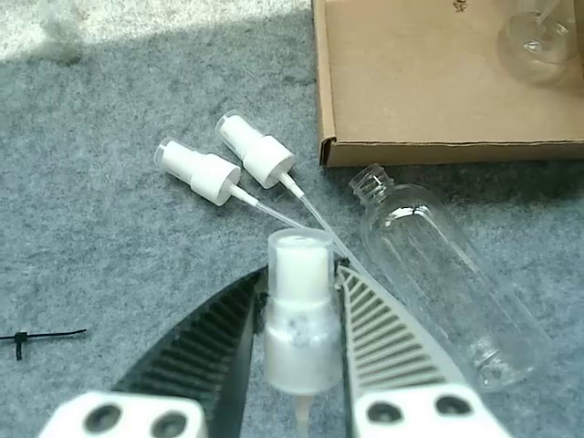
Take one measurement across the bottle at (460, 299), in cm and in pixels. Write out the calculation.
Physical size ≈ 13.1 cm
Edges: (355, 175), (525, 376)
Size in the image = √((525 − 355)² + (376 − 175)²) = 263 px
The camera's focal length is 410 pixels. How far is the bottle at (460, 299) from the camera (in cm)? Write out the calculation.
Distance from the camera = focal length × physical size / size in the image = 410 × 13.1 / 263 = 20.4 cm
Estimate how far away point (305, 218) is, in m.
0.221
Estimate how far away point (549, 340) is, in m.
0.207
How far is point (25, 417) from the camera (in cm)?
21.3
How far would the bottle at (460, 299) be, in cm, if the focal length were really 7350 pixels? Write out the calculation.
Distance from the camera = focal length × physical size / size in the image = 7350 × 13.1 / 263 = 366.1 cm
